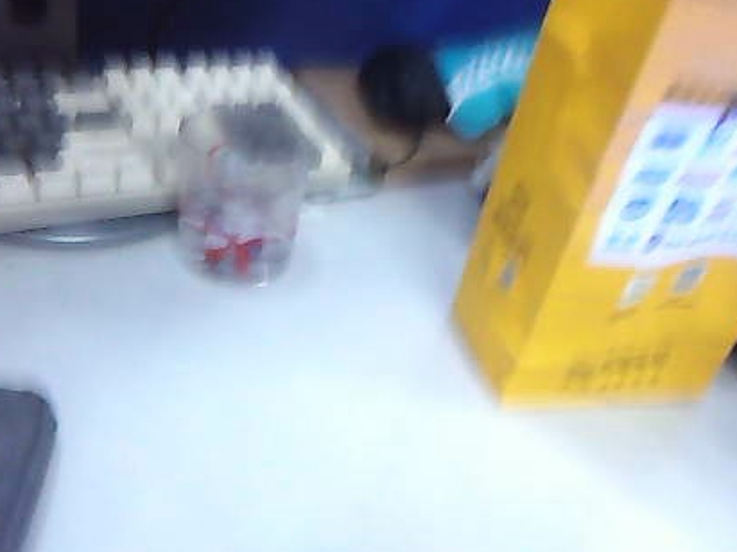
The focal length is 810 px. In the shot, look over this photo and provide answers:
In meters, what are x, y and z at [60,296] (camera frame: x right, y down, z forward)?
(-0.178, 0.012, 0.485)

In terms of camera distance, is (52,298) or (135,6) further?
(135,6)

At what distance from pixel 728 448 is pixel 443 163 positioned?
335 millimetres

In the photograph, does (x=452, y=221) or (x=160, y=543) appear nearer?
(x=160, y=543)

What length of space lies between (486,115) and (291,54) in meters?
0.191

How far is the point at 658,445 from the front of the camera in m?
0.470

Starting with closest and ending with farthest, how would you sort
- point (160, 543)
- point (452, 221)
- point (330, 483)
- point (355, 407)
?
point (160, 543) → point (330, 483) → point (355, 407) → point (452, 221)

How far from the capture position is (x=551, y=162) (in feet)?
1.350

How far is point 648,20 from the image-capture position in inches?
13.41

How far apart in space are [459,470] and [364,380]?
0.081 meters

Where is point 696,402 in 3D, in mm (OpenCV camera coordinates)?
(212, 82, 511)

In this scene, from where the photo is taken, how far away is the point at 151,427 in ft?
1.357

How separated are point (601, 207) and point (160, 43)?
1.478 ft

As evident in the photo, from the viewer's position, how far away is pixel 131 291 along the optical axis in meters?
0.502

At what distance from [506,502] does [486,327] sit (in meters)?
0.113

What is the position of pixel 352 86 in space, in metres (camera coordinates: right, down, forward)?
(-0.015, -0.178, 0.781)

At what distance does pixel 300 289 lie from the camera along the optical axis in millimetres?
535

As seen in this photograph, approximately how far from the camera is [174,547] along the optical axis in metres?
0.358

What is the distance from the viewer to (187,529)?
366 mm

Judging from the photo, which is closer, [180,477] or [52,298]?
[180,477]

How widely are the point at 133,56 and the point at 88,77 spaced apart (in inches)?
3.83

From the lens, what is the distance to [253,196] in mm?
495

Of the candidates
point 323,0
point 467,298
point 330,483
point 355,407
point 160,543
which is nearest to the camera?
point 160,543
